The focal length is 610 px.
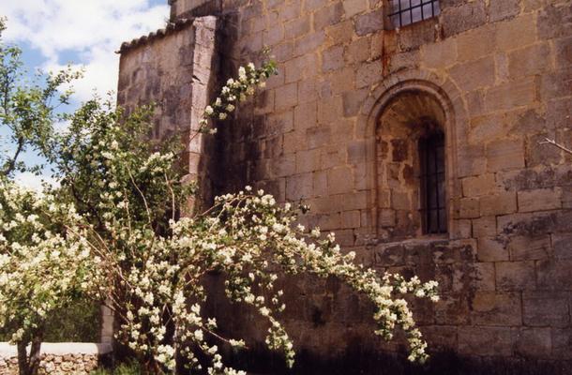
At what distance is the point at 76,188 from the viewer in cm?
627

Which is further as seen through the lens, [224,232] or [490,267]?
[490,267]

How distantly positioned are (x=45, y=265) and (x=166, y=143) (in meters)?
4.18

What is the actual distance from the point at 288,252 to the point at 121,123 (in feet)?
15.8

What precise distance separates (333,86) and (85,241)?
3.98 m

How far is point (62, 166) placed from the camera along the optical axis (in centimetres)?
663

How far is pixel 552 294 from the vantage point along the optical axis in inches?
216

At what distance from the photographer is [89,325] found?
13758 mm

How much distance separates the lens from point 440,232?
22.6 feet

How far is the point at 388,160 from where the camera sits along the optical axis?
7152mm

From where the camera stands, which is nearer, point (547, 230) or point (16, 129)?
point (547, 230)

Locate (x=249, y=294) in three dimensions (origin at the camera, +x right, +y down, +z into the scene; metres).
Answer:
(-0.29, 0.88, 4.95)

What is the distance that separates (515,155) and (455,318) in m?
1.72

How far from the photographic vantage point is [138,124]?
7.70m

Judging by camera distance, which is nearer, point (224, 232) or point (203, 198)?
point (224, 232)

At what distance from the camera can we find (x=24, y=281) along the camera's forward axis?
13.3ft

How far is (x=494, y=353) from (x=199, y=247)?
10.2ft

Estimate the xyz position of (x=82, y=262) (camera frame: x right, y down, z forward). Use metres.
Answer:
(-1.45, 0.53, 4.30)

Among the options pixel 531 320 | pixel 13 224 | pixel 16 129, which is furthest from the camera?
pixel 16 129

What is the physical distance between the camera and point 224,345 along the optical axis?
26.3 feet

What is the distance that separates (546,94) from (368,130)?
2.04 m

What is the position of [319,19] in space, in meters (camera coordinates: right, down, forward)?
(0.43, -2.18, 7.87)

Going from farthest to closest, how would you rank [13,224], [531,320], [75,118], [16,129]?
1. [16,129]
2. [75,118]
3. [531,320]
4. [13,224]
